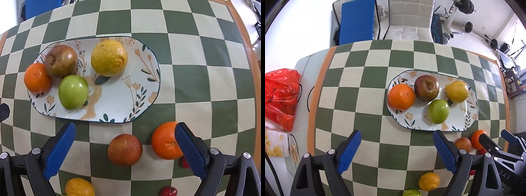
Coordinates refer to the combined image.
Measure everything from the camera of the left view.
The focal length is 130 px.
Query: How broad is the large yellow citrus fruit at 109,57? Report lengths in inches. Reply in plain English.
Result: roughly 2.3 inches
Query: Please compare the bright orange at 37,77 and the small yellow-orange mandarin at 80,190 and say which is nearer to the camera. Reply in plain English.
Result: The small yellow-orange mandarin, it seems.
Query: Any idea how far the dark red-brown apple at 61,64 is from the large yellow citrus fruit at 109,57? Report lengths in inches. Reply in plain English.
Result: 3.3 inches
